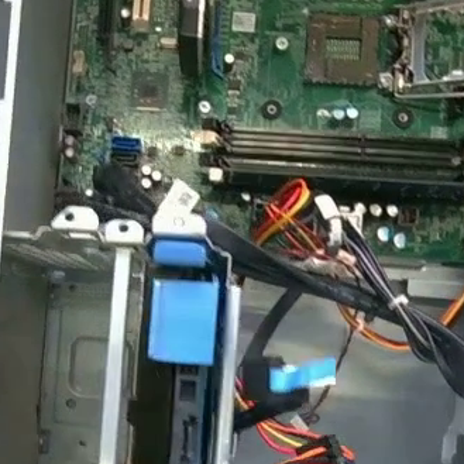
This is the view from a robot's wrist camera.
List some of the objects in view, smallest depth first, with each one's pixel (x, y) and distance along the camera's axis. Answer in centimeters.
1. blue plastic latch: [174, 253], 17.9 cm
2. blue plastic latch: [184, 313], 18.2 cm
3. black cable bundle: [251, 261], 25.8 cm
4. black cable bundle: [114, 182], 27.3 cm

